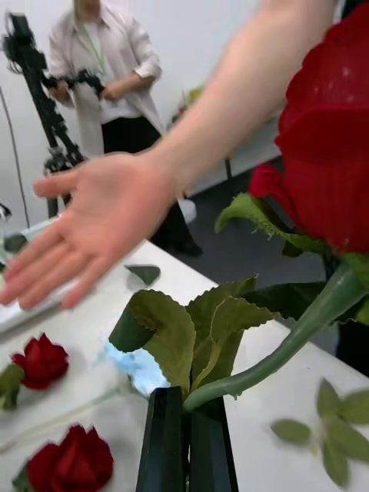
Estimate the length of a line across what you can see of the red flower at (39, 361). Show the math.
Physical size ≈ 7.7 cm
Endpoints: (27, 345), (54, 381)
Size in pixels = √((54 − 27)² + (381 − 345)²) = 45 px
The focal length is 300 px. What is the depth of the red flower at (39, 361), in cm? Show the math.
Depth = focal length × physical size ÷ size in pixels = 300 × 7.7 ÷ 45 = 51.3 cm
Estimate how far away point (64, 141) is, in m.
1.056
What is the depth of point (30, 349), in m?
0.507
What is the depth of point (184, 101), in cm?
244.8
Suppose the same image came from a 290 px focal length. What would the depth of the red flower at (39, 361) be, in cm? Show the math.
Depth = focal length × physical size ÷ size in pixels = 290 × 7.7 ÷ 45 = 49.6 cm
